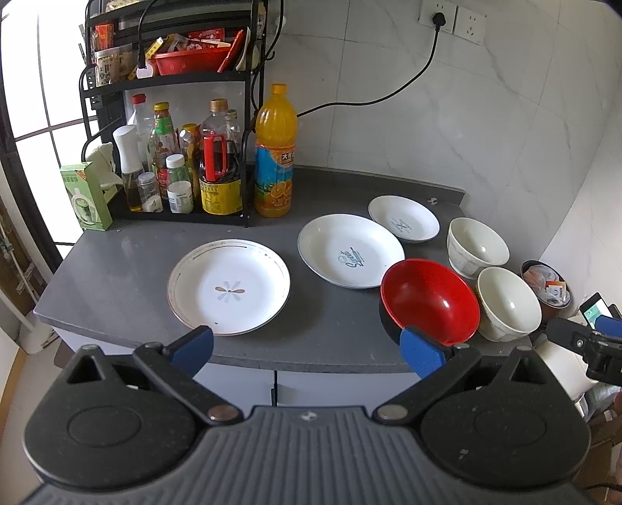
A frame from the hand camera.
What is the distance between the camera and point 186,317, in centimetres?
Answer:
Its depth is about 40.3 cm.
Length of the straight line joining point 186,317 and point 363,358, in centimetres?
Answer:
My estimate is 27.4 cm.
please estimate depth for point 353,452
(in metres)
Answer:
The depth is 0.046 m.
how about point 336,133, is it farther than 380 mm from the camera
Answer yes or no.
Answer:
Yes
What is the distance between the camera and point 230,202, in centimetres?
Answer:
Somewhere near 57.2 cm.
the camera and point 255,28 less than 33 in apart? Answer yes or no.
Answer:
Yes
